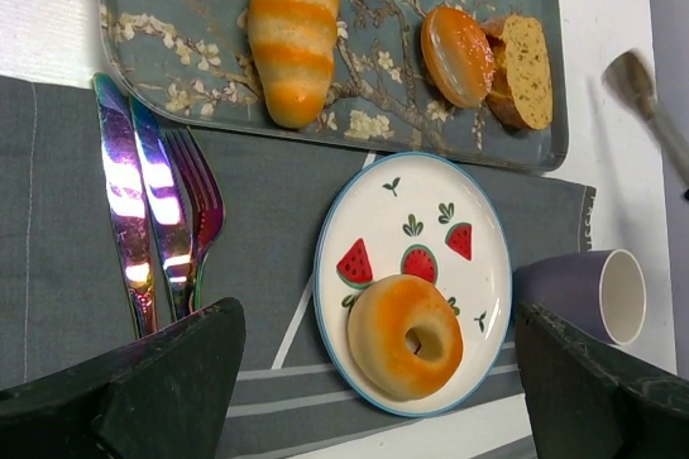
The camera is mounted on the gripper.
### Along the line the hand is pointing, how far ahead of the fingertips does the plate near column 381, row 218 lie?
18.1 cm

